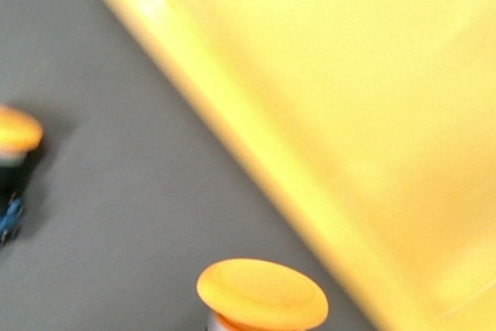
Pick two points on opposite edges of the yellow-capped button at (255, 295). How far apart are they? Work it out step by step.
Physical size ≈ 3.8 cm
Edges: (197, 287), (327, 306)
Apparent size = √((327 − 197)² + (306 − 287)²) = 131 px
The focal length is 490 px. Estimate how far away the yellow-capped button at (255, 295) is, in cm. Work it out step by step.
Depth = focal length × physical size / apparent size = 490 × 3.8 / 131 = 14.2 cm
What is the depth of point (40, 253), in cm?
30.3
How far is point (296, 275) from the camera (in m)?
0.155
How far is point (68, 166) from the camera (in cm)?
28.8
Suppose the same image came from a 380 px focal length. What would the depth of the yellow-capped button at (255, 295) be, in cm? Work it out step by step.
Depth = focal length × physical size / apparent size = 380 × 3.8 / 131 = 11.0 cm
